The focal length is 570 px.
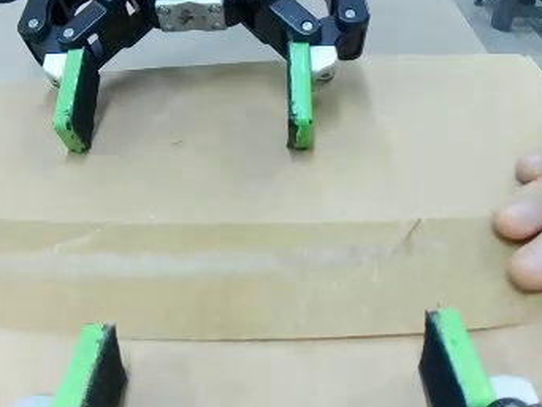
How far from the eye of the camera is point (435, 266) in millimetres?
179

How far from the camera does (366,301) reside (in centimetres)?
17.0

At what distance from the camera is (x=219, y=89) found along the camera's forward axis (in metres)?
0.26

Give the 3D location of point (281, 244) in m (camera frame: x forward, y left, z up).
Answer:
(0.188, -0.003, -0.014)

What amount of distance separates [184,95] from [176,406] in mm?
149

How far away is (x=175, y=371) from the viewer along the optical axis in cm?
15.4

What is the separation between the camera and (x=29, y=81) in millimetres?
269

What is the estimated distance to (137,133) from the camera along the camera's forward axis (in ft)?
0.77

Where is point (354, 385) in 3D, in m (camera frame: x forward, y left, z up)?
(0.150, -0.023, -0.050)

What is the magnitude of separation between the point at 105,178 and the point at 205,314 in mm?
76

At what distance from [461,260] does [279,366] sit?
7.0 cm

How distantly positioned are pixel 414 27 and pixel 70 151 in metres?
0.39

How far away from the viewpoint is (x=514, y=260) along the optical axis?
171mm

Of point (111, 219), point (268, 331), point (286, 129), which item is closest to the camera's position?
point (268, 331)

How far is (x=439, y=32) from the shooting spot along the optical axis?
51.3 centimetres

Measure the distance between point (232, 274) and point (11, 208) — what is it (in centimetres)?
9.1

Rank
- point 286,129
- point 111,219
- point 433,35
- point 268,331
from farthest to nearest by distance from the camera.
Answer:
1. point 433,35
2. point 286,129
3. point 111,219
4. point 268,331

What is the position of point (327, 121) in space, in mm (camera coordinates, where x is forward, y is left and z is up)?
(236, -23, 34)

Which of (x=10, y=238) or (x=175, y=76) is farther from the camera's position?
(x=175, y=76)

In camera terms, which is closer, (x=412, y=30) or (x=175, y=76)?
(x=175, y=76)

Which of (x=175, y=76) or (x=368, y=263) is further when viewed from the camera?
(x=175, y=76)

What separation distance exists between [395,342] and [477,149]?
9.9cm

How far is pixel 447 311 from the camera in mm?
137
